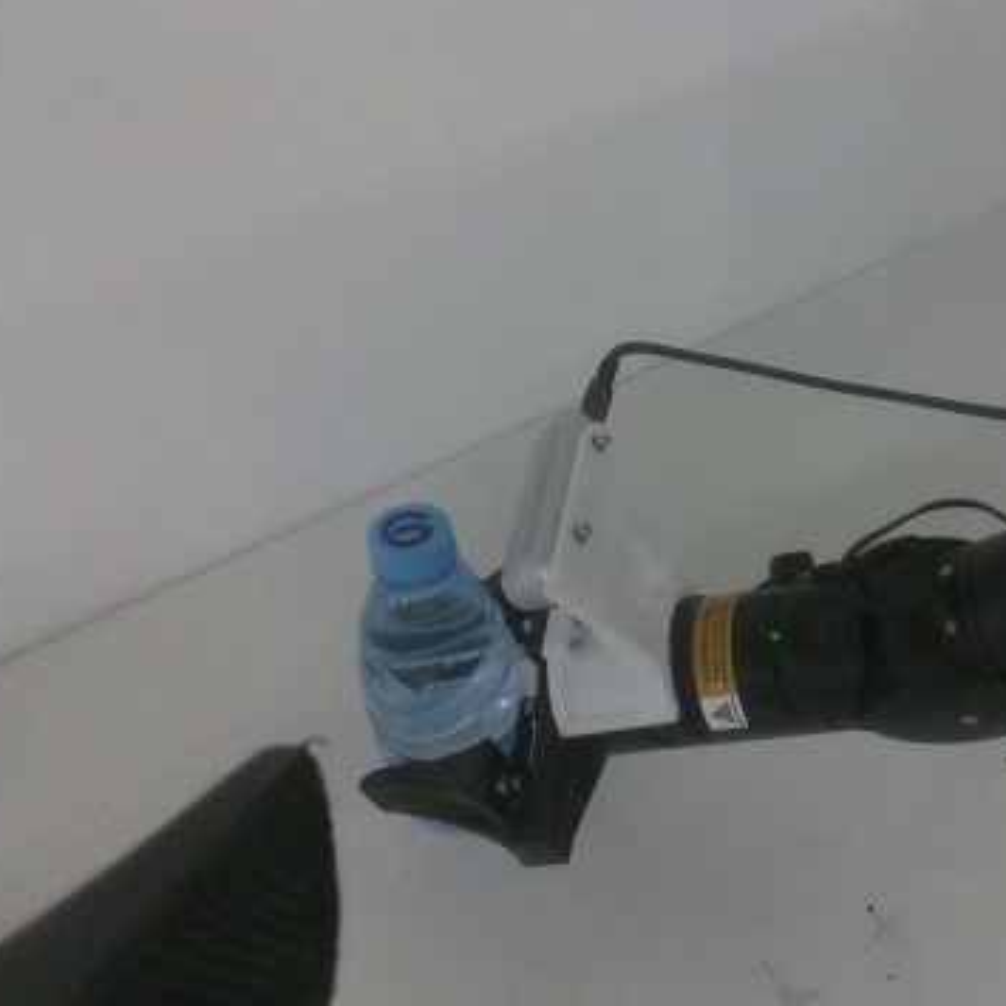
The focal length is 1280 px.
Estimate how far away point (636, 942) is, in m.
0.527
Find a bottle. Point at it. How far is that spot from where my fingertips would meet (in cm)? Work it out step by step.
Where the fingertips would meet: at (736, 811), depth ≈ 11.9 cm
Bottle: at (440, 650), depth ≈ 46.8 cm
Forward = object depth − fingertip depth = 46.8 − 11.9 = 34.9 cm
Right of the fingertips ≈ -9.7 cm
Down from the fingertips ≈ 2.5 cm
Straight-line distance = √(forward² + right² + down²) = √(34.9² + (-9.7)² + 2.5²) = 36.3 cm
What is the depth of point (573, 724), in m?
0.460
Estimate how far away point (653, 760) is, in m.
0.590
